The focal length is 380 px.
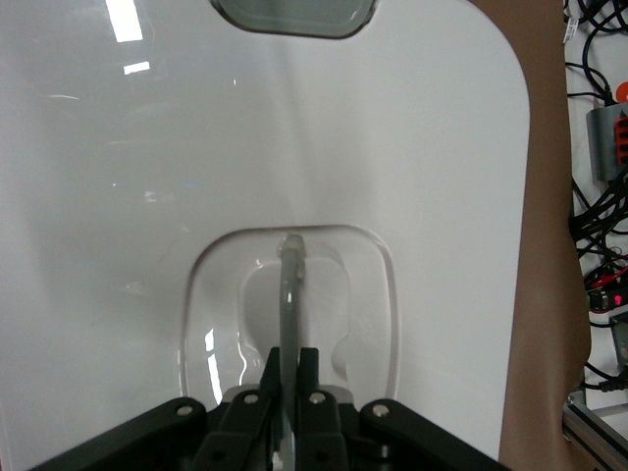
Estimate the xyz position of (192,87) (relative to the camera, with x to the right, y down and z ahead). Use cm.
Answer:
(-5.3, -6.5, 16.2)

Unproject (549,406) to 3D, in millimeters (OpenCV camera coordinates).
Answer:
(334, 241, 543)

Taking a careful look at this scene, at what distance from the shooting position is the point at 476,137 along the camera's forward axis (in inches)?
7.55

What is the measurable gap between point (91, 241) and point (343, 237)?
11.8 centimetres

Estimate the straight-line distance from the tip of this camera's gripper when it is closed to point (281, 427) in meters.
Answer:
0.032

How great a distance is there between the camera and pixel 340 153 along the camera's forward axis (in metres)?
0.183

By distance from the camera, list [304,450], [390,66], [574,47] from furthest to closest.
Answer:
[574,47] → [390,66] → [304,450]

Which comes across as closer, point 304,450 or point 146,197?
point 304,450

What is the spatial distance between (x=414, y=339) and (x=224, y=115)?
15.5cm

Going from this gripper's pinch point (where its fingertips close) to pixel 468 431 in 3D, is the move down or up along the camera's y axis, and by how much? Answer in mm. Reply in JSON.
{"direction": "down", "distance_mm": 53}

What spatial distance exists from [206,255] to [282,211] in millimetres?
42

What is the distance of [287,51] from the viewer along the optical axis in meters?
0.164

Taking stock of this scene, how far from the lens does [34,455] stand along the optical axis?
0.161m

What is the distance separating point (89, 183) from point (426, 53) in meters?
0.161

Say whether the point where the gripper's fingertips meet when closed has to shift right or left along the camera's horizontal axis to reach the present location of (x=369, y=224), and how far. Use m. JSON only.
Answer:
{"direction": "right", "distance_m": 0.037}

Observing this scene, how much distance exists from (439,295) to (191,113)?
0.517 ft

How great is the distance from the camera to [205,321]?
0.189 m

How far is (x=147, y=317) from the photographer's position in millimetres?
182

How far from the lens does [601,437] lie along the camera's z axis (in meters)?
0.488

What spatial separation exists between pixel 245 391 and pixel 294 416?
0.022 metres

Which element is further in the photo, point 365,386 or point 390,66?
point 365,386

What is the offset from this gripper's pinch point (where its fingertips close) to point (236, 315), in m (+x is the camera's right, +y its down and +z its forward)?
(-0.030, -0.024, 0.026)

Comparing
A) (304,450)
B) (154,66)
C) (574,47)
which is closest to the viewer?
(304,450)

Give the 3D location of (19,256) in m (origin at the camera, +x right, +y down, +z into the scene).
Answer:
(-0.123, 0.007, 0.155)

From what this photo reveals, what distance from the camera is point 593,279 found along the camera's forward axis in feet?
1.724

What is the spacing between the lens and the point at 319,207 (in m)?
0.190
